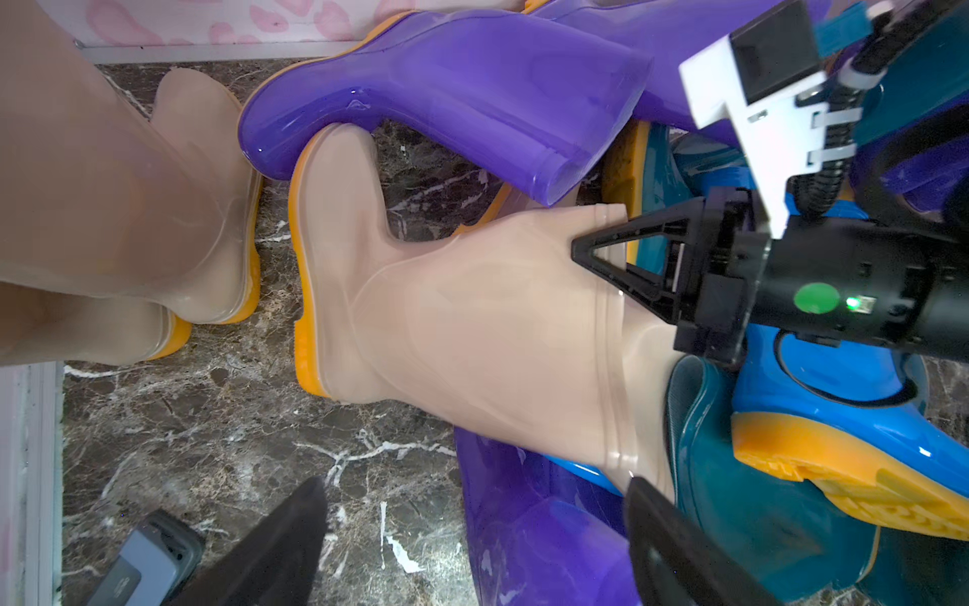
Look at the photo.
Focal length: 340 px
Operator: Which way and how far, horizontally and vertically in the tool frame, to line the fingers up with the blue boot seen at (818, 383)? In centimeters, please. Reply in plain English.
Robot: To center the blue boot seen at (818, 383) on the tool axis, the gripper moves 25 cm to the right and 7 cm down.
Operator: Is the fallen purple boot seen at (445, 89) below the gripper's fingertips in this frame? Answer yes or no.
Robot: No.
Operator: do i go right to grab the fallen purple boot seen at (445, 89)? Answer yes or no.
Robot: No.
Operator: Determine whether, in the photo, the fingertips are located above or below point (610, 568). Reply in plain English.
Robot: In the photo, the fingertips are above point (610, 568).
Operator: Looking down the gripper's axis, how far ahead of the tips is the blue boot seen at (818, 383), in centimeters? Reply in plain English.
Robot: The approach-axis offset between the TCP and the blue boot seen at (818, 383) is 13 cm.
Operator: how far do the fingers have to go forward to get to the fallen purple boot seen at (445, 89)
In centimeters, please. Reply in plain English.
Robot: The forward offset of the fallen purple boot seen at (445, 89) from the gripper's fingertips along the tool axis is 30 cm.
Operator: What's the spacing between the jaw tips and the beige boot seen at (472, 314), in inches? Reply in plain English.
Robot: The separation between the fingertips and the beige boot seen at (472, 314) measures 6 in.
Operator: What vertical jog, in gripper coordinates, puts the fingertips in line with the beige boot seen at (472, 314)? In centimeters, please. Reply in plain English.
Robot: The up/down move of the end effector in its own frame that lines it up with the beige boot seen at (472, 314) is 3 cm down.
